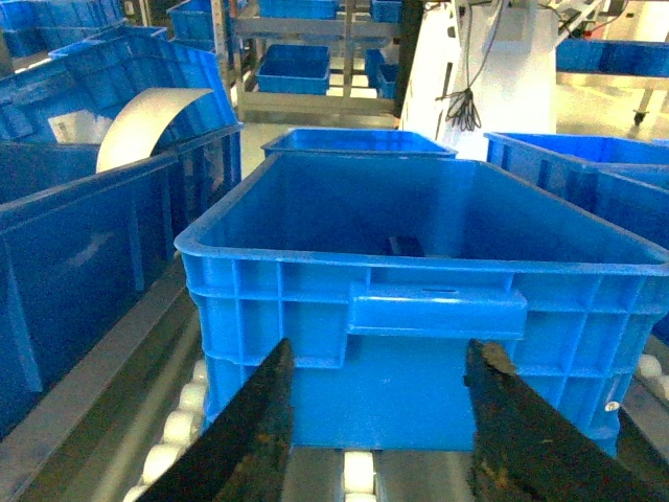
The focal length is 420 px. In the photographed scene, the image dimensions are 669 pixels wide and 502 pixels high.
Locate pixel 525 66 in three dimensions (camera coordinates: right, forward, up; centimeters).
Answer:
(56.5, 130.4, 60.8)

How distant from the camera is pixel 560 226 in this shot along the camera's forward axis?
1.287 feet

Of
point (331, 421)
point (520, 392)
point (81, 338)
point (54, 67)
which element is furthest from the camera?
point (54, 67)

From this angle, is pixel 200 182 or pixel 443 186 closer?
pixel 443 186

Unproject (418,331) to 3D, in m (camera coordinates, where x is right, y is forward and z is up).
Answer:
(0.043, 0.243, -0.040)

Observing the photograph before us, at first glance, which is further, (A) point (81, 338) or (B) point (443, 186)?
(B) point (443, 186)

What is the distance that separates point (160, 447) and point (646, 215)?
0.572 meters

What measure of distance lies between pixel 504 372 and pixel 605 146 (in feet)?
3.923

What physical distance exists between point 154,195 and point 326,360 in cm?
40.1

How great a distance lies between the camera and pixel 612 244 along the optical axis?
0.318m

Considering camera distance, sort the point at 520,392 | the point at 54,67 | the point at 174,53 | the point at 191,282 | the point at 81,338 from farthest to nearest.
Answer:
the point at 174,53 → the point at 54,67 → the point at 81,338 → the point at 191,282 → the point at 520,392

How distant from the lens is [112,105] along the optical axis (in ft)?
2.073

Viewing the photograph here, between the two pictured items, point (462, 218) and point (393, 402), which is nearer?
point (393, 402)

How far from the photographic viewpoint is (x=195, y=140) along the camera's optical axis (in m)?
0.712

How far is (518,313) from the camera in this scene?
0.787ft

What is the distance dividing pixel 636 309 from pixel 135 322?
1.428 ft

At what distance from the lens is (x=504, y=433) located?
0.260 feet

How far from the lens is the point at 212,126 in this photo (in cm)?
83.0

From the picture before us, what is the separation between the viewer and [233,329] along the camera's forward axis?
267 mm

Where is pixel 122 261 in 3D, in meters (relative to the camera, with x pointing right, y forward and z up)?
(-0.253, 0.484, 0.000)

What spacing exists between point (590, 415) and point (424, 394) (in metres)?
0.114

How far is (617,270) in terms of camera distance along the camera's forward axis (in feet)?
0.792

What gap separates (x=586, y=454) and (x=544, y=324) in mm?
216
